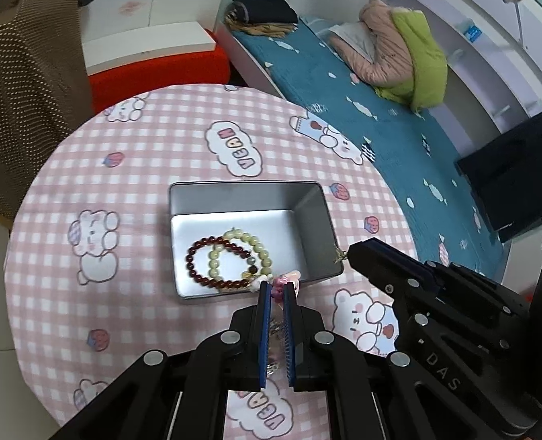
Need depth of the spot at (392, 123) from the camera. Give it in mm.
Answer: About 1031 millimeters
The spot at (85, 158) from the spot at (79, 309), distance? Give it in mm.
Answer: About 177 millimeters
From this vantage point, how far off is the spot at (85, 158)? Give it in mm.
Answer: About 232 millimeters
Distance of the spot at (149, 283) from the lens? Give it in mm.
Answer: About 212 millimeters
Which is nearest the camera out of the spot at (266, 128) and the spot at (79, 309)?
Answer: The spot at (79, 309)
